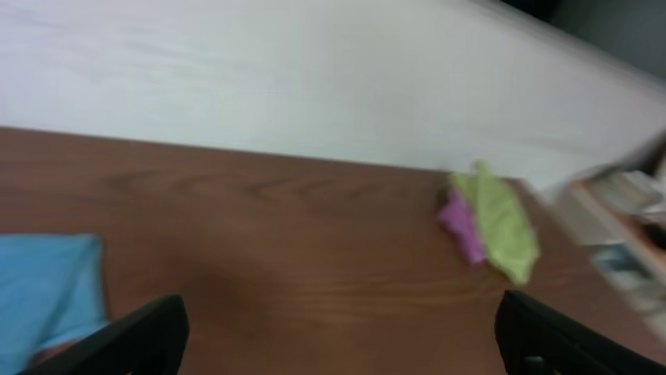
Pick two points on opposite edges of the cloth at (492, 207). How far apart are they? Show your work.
Actual size ≈ 26.5 cm
Edges: (474, 167), (527, 281)
Size in pixels = √((527 − 474)² + (281 − 167)²) = 126 px
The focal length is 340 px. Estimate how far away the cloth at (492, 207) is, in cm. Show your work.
Depth = focal length × actual size ÷ size in pixels = 340 × 26.5 ÷ 126 = 71.5 cm
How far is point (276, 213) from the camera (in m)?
0.569
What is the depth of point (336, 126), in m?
0.714
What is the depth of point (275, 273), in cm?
48.7
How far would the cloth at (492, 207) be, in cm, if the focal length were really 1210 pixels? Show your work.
Depth = focal length × actual size ÷ size in pixels = 1210 × 26.5 ÷ 126 = 254.5 cm
